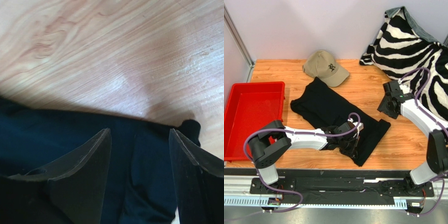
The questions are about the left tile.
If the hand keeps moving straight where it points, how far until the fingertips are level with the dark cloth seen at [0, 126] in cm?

About 5.8 cm.

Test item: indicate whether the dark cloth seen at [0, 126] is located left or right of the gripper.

Left.

